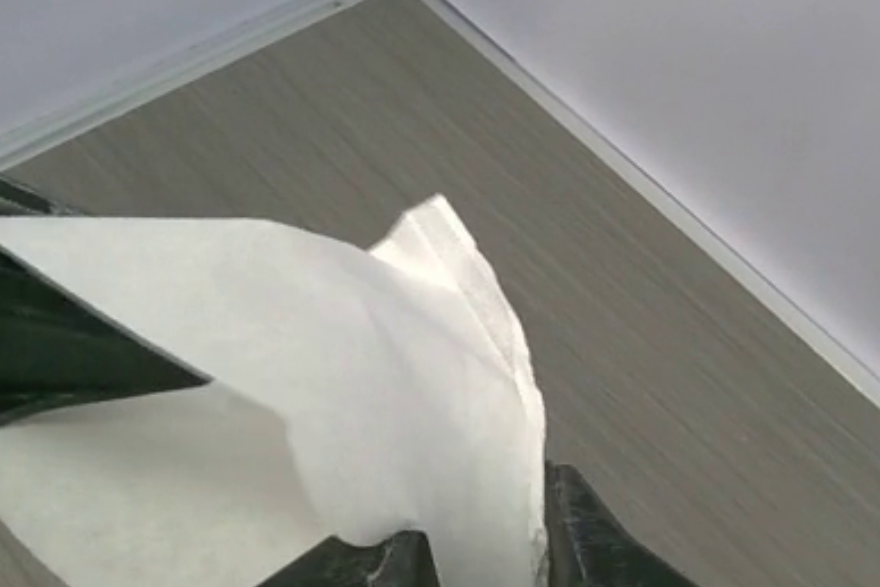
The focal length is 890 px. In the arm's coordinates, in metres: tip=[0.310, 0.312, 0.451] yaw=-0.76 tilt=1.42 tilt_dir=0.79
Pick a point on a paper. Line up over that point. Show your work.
Paper: at (368, 409)
Going straight down, the gripper lands at: (487, 481)
Offset right in the image ≈ -0.020 m
Offset up in the image ≈ 0.007 m
Image right, in the arm's axes = (cos(yaw), sin(yaw)) = (cos(-0.76), sin(-0.76)) = (0.725, -0.689)
Image up, in the arm's axes = (-sin(yaw), cos(yaw)) = (0.689, 0.725)
Move = offset right · image right + offset up · image up = -0.020 · (0.725, -0.689) + 0.007 · (0.689, 0.725) = (-0.010, 0.019) m
New position = tip + move = (0.310, 0.312) + (-0.010, 0.019) = (0.300, 0.331) m
Length of the move = √((-0.010)² + 0.019²) = 0.021 m
Lined up before moving (within 0.02 m)? 0.021 ≥ 0.02, so no
